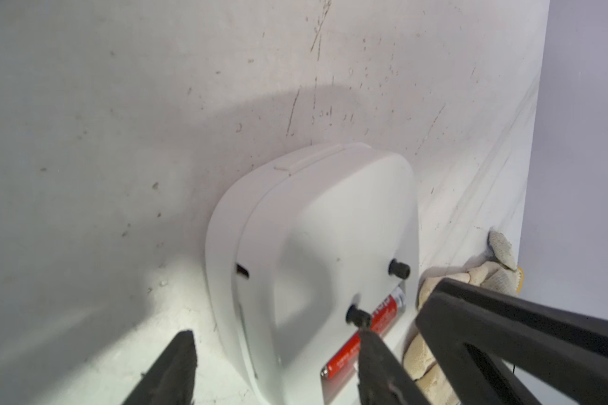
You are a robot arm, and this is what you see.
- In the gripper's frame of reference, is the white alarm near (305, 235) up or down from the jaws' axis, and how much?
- 3.0 cm up relative to the gripper axis.
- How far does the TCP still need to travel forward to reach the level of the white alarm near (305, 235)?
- Looks like 1.3 cm.
